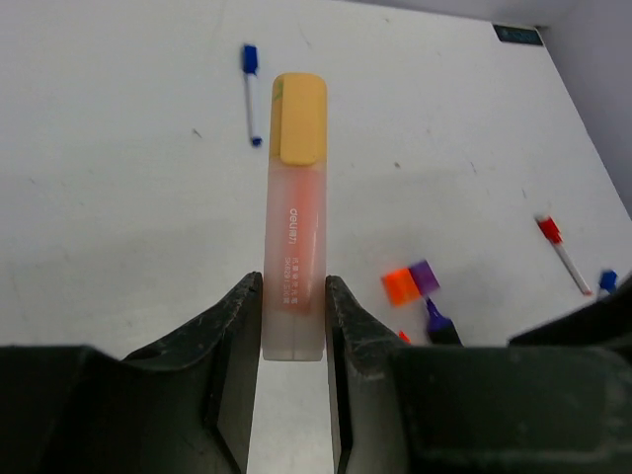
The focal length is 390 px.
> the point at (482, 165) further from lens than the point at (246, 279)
Yep
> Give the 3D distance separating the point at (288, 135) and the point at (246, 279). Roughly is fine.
6cm
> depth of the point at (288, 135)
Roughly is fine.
15cm
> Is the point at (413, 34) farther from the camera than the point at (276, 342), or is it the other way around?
The point at (413, 34)
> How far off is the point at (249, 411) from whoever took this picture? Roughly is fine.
11cm
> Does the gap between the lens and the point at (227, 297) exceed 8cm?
Yep
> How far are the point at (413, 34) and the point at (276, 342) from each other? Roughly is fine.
48cm
